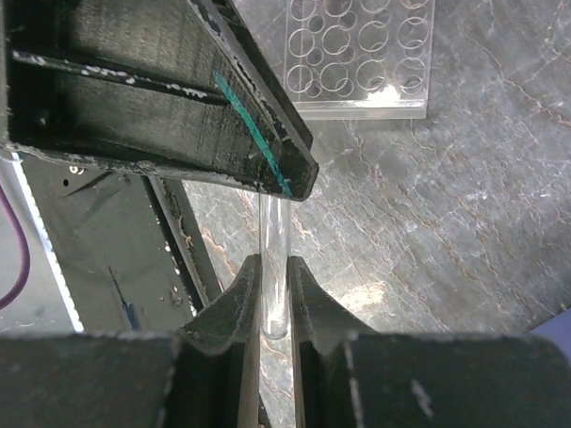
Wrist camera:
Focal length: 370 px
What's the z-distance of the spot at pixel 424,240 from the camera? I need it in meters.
Around 0.216 m.
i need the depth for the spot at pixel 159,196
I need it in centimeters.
The depth is 28.6 cm.
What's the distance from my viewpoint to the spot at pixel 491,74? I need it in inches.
7.7 in from the camera.
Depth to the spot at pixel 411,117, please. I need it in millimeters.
I'd estimate 211 mm.
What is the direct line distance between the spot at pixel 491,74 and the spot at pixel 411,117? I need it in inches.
Close to 1.8 in.
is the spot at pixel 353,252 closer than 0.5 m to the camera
yes
